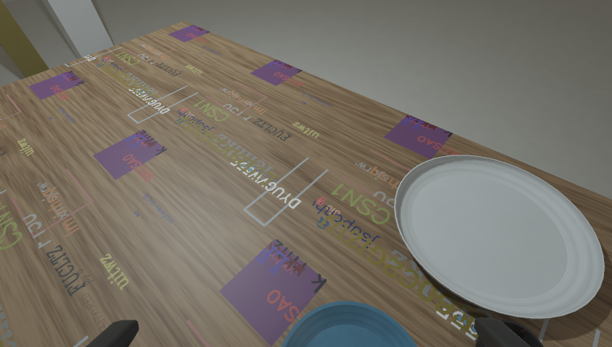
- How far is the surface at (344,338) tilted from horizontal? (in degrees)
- 0 deg
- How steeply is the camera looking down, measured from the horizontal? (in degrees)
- 47 deg
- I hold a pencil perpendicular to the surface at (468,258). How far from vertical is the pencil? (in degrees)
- 0 deg
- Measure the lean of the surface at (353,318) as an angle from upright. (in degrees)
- 53 deg
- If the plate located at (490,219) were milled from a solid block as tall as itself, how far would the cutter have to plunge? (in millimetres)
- 16 millimeters
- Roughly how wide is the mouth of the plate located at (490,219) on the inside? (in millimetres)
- 219 millimeters
